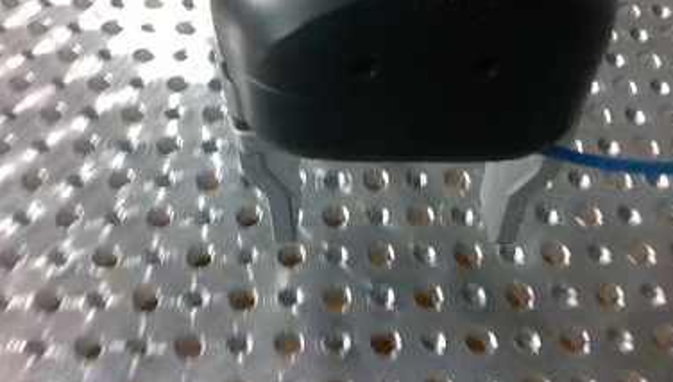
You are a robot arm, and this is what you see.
What is the distance between the camera and the point at column 627, row 330 in m? Roughly is fine. Answer in JSON.
Answer:
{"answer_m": 0.16}
distance from the point at column 655, row 348 to the point at column 410, row 329 in m? Roughly is fine. Answer in JSON.
Answer:
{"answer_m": 0.07}
I want to know how far the point at column 655, row 348 is from the camera. Measure in m. Roughly is fine. Answer in JSON.
Answer:
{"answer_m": 0.16}
The point at column 410, row 329 is less than 0.3 m from camera, true? Answer in JSON.
Answer:
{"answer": true}
Find the depth of the point at column 0, row 286. Measure in m. Roughly is fine. Answer in JSON.
Answer:
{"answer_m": 0.17}
How far back from the lens is the point at column 539, row 253 in m? Roughly is fine. Answer in JSON.
Answer:
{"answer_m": 0.17}
